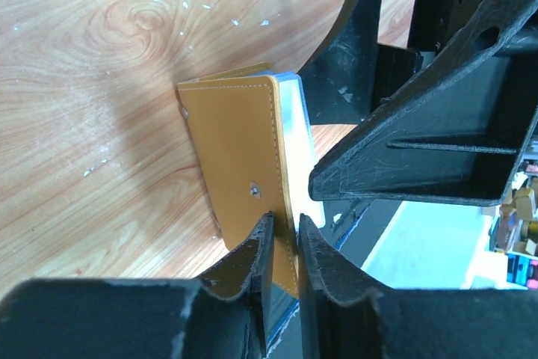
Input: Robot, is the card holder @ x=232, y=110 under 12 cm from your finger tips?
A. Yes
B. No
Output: A
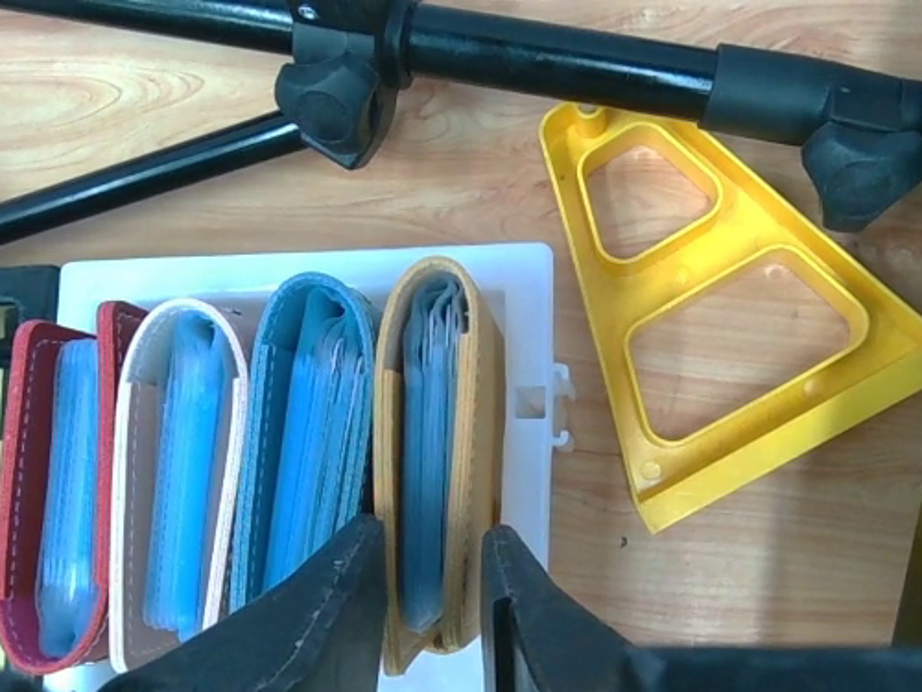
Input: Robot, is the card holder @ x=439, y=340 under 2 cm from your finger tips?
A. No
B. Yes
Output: A
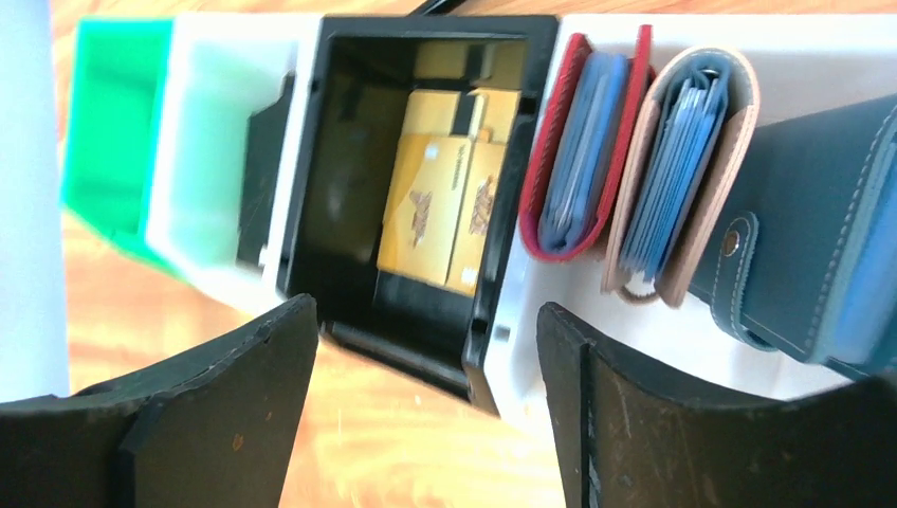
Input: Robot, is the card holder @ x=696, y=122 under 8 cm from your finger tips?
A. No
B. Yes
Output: A
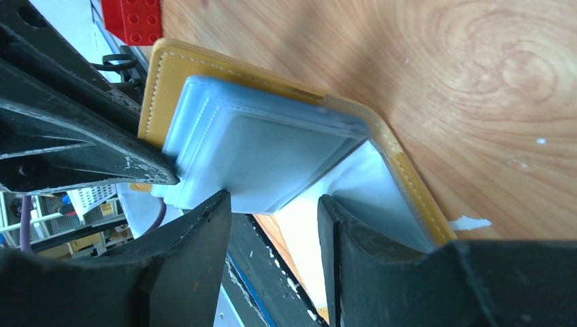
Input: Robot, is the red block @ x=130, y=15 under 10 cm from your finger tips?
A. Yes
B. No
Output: B
